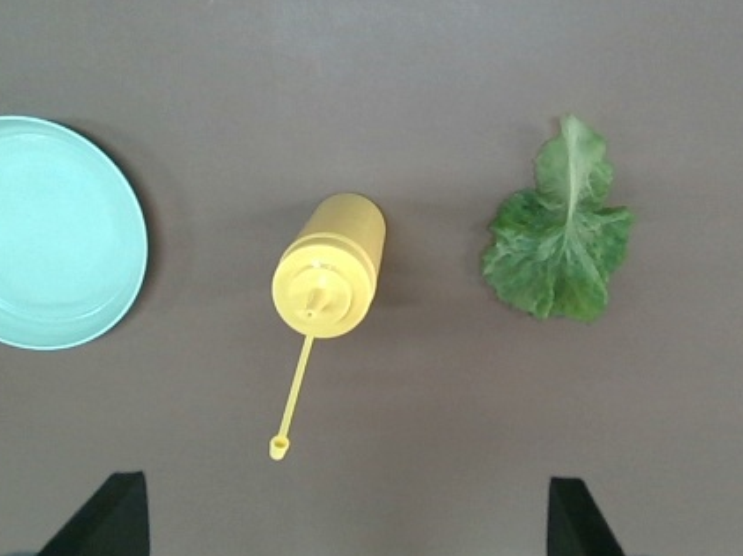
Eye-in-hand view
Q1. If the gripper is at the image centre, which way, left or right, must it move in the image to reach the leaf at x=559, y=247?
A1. right

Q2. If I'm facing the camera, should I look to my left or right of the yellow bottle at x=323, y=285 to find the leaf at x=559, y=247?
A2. left

